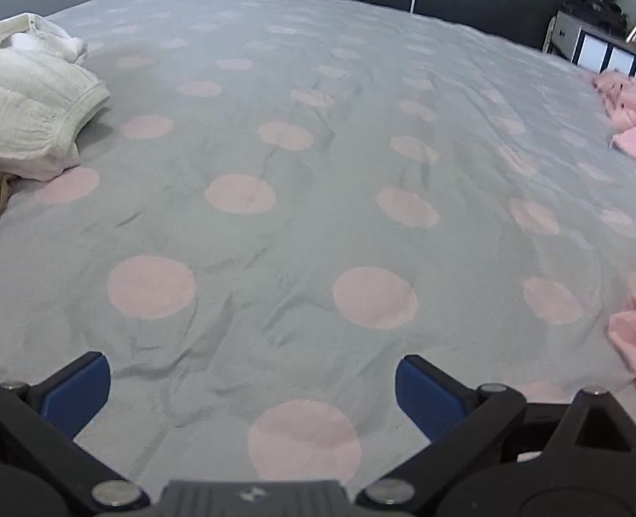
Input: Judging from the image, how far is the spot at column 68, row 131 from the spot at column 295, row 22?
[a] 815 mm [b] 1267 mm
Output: a
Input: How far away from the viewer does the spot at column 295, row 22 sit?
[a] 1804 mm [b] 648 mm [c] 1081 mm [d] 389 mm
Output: c
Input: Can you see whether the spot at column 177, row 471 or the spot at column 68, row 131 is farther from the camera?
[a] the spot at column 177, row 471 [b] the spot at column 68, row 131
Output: b
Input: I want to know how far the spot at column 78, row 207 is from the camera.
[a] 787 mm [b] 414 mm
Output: b
